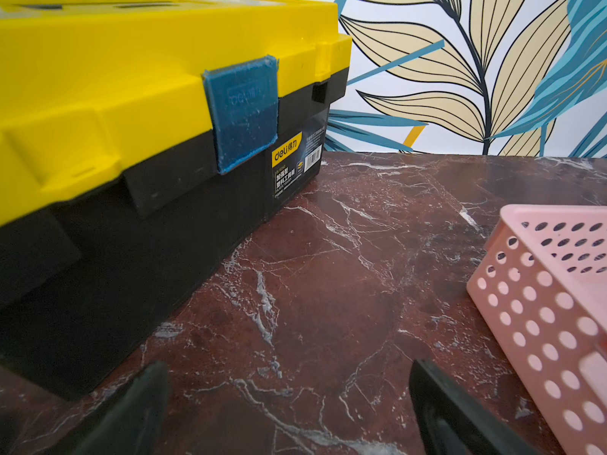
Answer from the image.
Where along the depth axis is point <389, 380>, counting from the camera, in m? 0.184 metres.
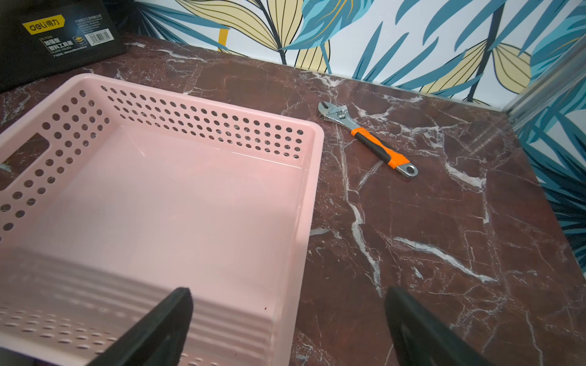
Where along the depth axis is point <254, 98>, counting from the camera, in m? 0.402 metres.
